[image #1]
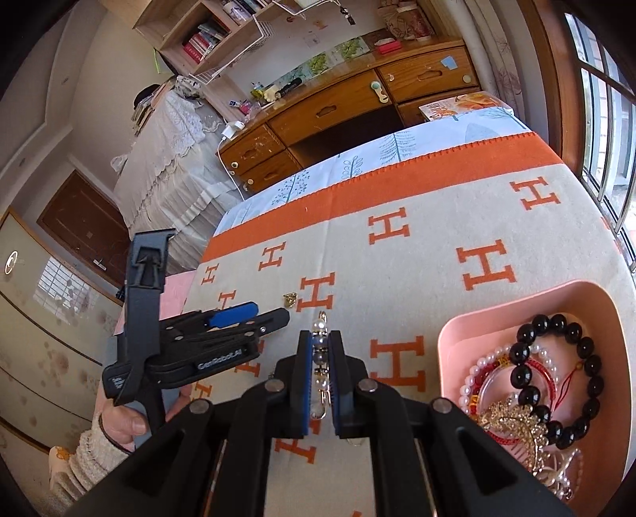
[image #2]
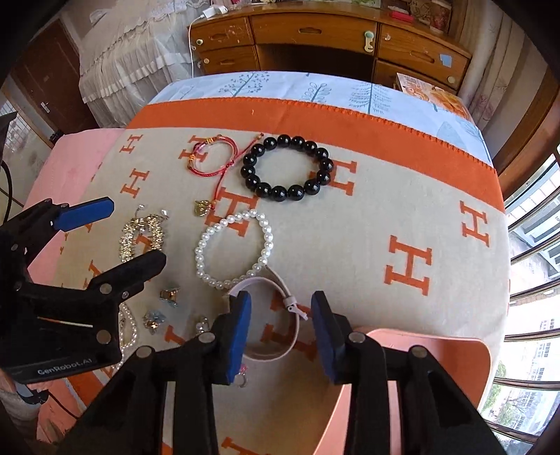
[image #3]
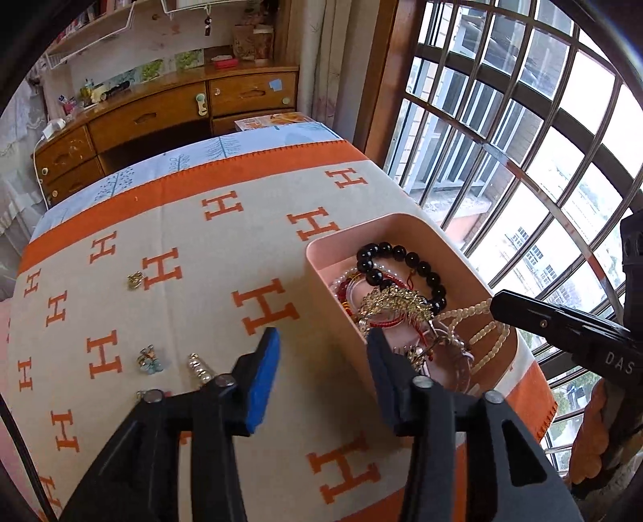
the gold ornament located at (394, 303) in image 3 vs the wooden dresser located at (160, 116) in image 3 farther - The wooden dresser
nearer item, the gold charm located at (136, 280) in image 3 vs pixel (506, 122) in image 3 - The gold charm located at (136, 280) in image 3
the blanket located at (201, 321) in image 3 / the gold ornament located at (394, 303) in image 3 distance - 0.163 m
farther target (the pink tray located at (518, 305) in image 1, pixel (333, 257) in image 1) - Pixel (333, 257) in image 1
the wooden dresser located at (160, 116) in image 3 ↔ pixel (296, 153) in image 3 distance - 0.713 m
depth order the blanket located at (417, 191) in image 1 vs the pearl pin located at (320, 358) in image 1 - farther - The blanket
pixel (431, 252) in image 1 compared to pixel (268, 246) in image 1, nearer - Pixel (431, 252) in image 1
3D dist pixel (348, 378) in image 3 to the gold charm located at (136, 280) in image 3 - 0.227 m
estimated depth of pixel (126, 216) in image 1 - 1.696 m
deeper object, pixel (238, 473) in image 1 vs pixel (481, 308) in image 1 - Pixel (481, 308) in image 1
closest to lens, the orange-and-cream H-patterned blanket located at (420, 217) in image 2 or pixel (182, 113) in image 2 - The orange-and-cream H-patterned blanket located at (420, 217) in image 2
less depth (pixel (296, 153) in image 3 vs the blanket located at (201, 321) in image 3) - The blanket located at (201, 321) in image 3
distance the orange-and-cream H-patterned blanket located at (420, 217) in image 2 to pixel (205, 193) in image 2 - 0.223 m
